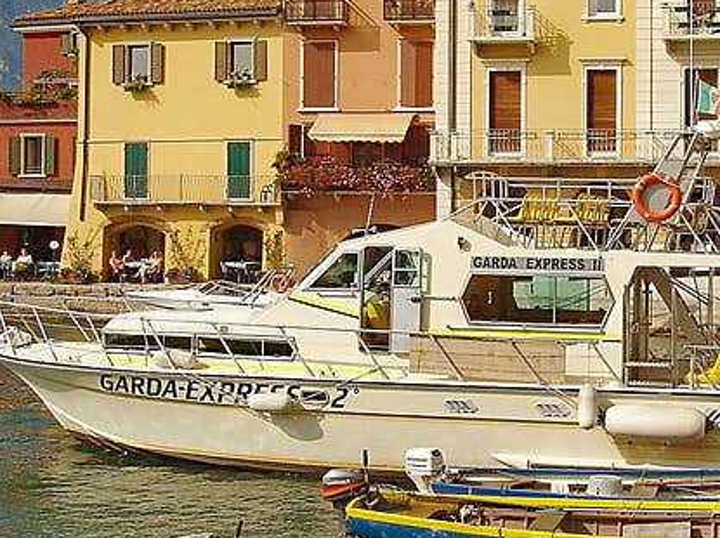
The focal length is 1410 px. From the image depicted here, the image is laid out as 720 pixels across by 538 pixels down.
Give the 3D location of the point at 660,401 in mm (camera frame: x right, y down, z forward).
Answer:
(3377, 1494, 15665)

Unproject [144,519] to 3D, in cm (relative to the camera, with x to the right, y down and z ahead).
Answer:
(-238, 279, 1592)

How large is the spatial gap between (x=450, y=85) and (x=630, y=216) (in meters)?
23.0

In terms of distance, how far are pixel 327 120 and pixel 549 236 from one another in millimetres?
24969

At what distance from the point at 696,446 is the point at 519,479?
2.66m

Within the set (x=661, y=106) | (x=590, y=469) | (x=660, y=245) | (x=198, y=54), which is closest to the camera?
(x=590, y=469)

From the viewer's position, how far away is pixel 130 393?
1862 cm

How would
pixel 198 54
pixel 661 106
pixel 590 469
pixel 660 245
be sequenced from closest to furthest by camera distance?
1. pixel 590 469
2. pixel 660 245
3. pixel 661 106
4. pixel 198 54

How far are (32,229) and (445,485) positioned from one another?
133ft

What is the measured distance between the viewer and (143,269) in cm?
4532

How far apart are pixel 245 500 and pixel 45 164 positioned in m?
37.3

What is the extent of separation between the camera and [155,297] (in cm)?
2249

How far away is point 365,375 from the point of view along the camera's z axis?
17.1m

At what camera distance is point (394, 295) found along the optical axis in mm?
17355

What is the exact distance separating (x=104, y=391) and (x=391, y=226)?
77.7 ft

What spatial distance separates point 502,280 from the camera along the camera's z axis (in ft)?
56.6

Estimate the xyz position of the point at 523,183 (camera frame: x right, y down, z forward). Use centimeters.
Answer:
(222, -117, 1917)

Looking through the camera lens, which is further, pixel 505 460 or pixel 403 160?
pixel 403 160

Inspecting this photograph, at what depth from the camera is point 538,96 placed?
39.7 m

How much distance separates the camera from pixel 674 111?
3902 cm

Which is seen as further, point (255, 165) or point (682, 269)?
point (255, 165)

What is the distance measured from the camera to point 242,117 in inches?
1819
